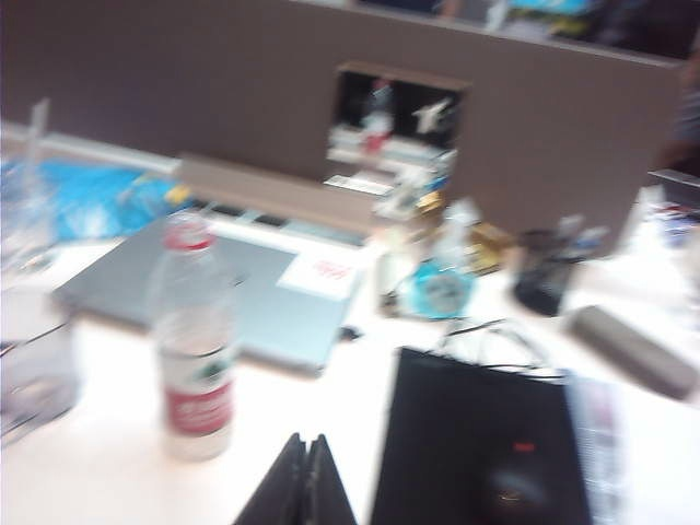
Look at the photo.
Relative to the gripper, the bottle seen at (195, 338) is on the left.
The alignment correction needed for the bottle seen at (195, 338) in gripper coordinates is 0.11 m left and 0.16 m down.
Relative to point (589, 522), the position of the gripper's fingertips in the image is higher.
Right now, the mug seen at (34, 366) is 0.43 m from the gripper tips.
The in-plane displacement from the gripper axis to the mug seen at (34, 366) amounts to 0.27 m left and 0.22 m down.
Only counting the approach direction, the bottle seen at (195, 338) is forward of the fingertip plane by 0.22 m.
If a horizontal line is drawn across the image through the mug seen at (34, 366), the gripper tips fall below it.
